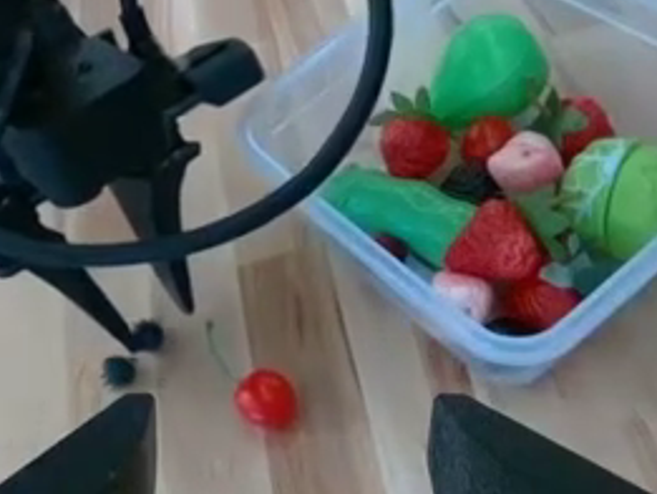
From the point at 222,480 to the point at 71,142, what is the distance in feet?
0.50

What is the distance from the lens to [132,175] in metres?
0.28

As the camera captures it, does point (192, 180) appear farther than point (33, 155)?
Yes

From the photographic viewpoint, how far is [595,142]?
33.6cm

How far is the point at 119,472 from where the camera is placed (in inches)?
3.05

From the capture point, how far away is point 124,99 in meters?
0.26

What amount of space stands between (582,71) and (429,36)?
0.256ft

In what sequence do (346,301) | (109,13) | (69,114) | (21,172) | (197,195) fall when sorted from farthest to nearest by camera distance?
(109,13) → (197,195) → (346,301) → (21,172) → (69,114)

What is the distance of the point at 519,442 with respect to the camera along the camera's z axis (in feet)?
0.30

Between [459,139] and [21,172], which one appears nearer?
[21,172]

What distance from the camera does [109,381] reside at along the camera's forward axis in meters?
0.36

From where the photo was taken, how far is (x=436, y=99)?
1.213ft

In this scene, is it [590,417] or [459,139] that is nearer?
[590,417]

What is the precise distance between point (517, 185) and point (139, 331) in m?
0.17

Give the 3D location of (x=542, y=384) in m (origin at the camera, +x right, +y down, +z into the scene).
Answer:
(0.083, 0.054, 0.330)

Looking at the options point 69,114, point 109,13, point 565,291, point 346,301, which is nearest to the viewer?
point 69,114

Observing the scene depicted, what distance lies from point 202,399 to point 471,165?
0.15 m

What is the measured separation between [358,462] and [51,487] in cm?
26.0

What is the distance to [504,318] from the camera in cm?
33.4

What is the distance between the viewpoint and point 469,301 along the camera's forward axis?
1.040 feet

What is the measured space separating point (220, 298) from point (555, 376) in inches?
5.86

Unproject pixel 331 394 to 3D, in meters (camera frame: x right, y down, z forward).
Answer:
(0.000, 0.062, 0.341)

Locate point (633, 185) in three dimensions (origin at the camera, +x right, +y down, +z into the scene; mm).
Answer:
(111, -22, 315)
